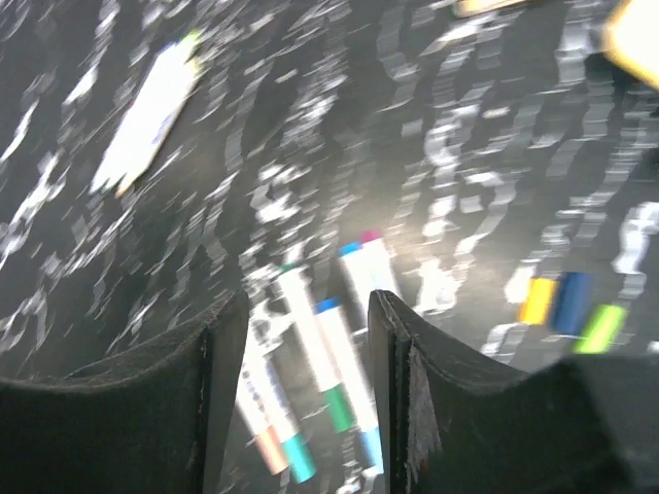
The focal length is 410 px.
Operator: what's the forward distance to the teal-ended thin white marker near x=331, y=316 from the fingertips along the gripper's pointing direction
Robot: 6.1 cm
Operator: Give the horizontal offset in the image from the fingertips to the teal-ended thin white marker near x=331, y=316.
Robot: 1.0 cm to the right
